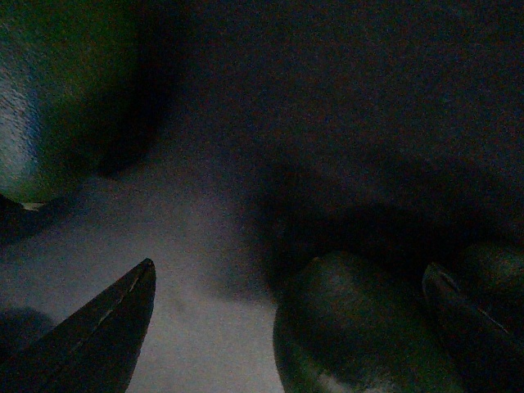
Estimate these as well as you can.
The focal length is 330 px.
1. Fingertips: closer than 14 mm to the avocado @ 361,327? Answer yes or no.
No.
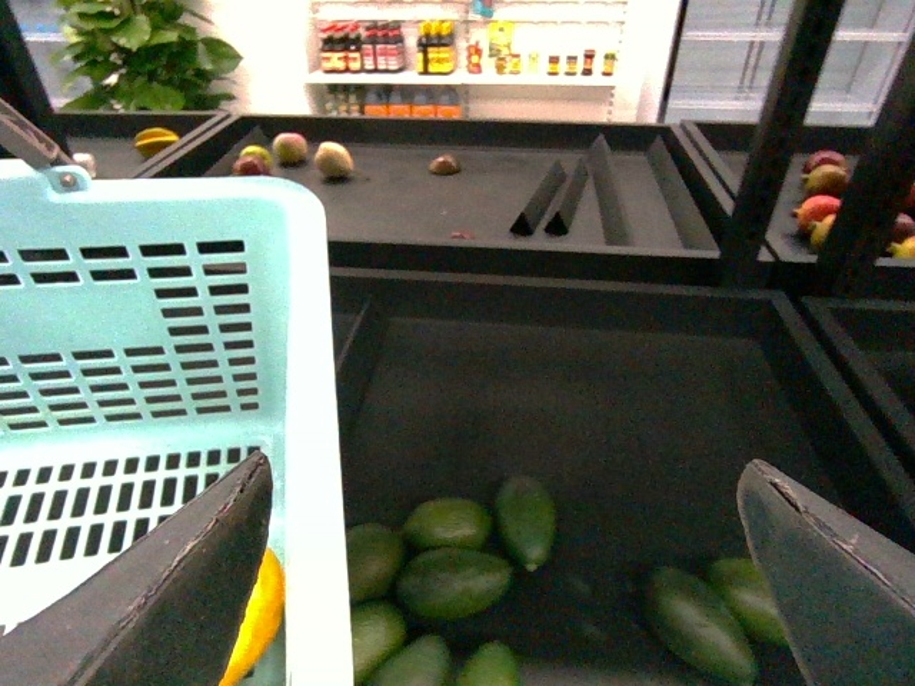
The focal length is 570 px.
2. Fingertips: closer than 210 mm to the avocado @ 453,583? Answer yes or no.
No.
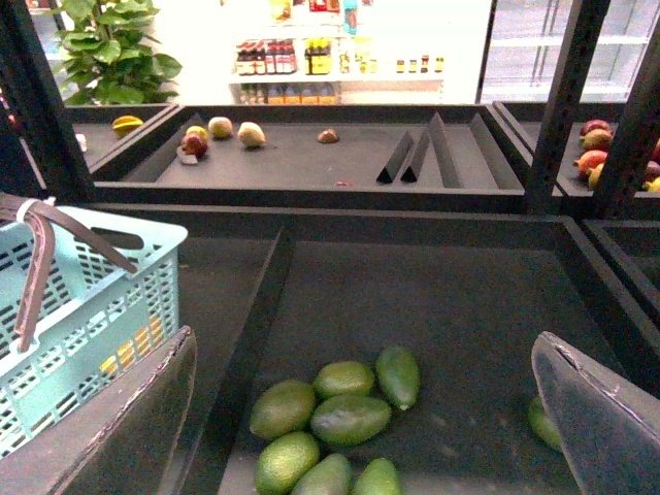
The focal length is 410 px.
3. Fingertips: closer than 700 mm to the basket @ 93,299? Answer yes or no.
Yes.
